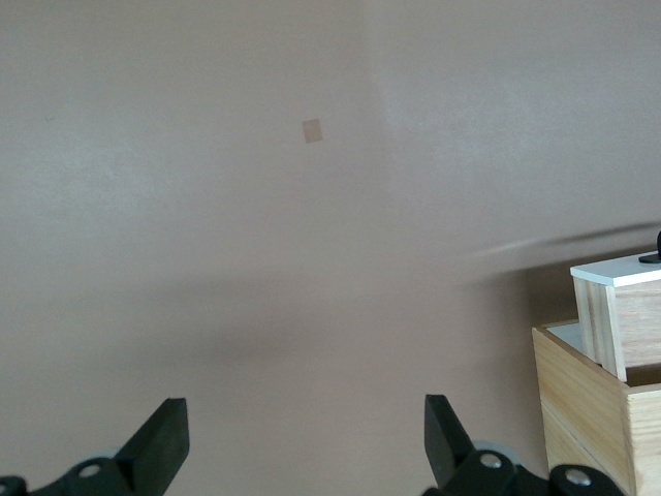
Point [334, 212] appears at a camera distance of 55.7 centimeters.
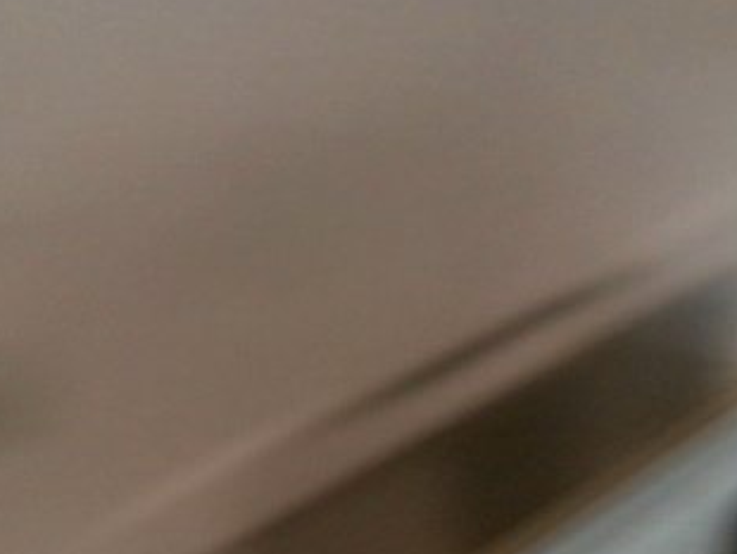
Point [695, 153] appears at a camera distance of 46.2 centimeters.
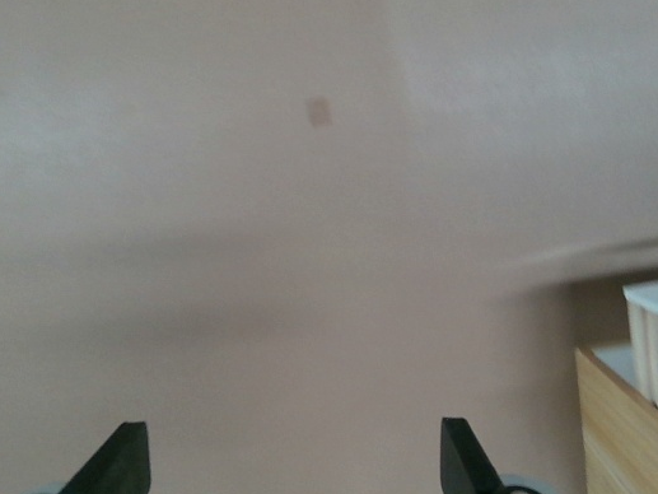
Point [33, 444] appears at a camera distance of 65.1 centimeters.
